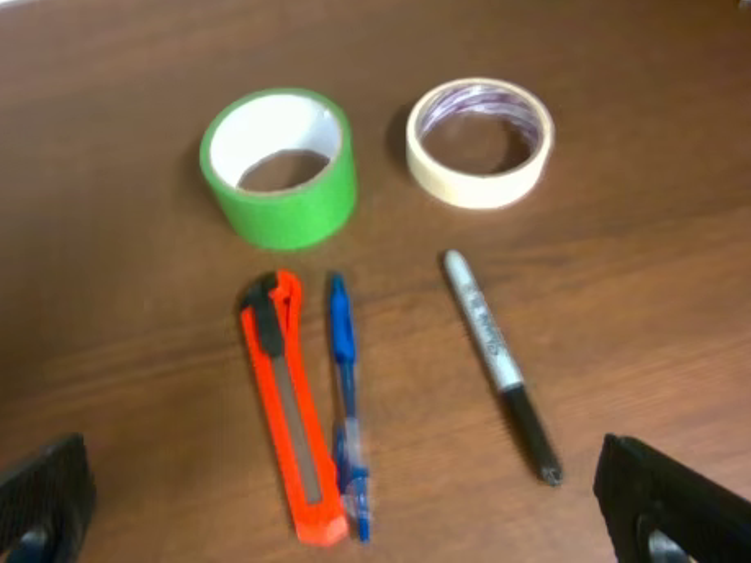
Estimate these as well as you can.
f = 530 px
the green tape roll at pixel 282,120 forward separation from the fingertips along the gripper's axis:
11.2 in.
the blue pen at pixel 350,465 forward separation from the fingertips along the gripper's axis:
5.0 in.
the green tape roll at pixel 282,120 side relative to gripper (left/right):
Left.
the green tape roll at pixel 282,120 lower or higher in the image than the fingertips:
Higher.
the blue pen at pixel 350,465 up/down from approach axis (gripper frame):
5.1 in down.
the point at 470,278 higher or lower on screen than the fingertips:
Higher.
